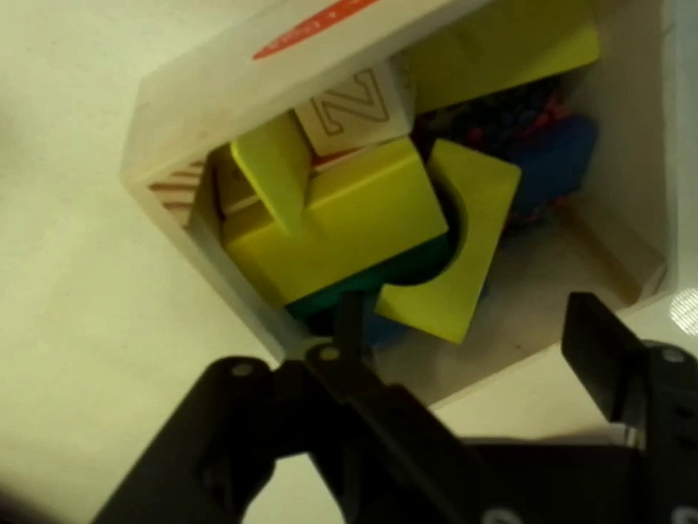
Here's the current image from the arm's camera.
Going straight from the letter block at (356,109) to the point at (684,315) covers 25.6 centimeters.
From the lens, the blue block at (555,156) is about 18.4 centimeters away.
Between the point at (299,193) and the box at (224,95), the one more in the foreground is the box at (224,95).
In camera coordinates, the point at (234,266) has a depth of 15.1 centimeters.
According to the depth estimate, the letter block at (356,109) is 14.4 centimeters from the camera.
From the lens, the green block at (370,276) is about 17.2 centimeters away.
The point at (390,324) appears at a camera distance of 20.0 centimeters.
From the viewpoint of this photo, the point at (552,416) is 33.3 centimeters away.
